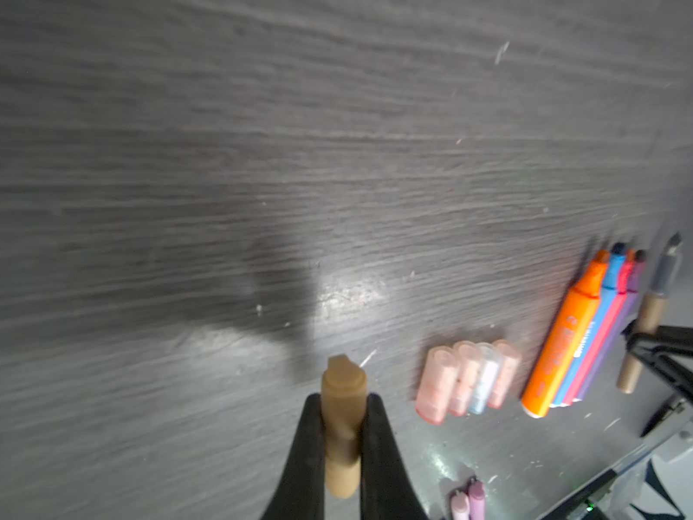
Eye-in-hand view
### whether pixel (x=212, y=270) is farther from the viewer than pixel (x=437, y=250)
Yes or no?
no

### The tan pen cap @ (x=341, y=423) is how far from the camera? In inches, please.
3.2

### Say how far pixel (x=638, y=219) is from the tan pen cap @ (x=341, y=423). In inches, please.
8.7

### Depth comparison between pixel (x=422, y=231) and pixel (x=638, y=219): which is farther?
pixel (x=638, y=219)

